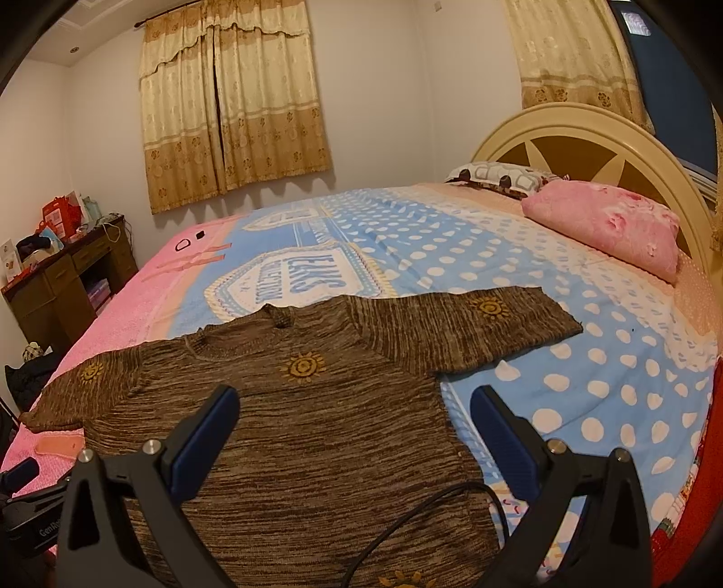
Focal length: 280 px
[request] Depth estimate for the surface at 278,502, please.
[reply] I'd estimate 16.8 cm.
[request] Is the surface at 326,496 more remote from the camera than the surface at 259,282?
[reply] no
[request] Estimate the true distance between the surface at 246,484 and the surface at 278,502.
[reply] About 3.3 cm.
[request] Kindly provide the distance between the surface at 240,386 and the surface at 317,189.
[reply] Around 210.3 cm, point to point.
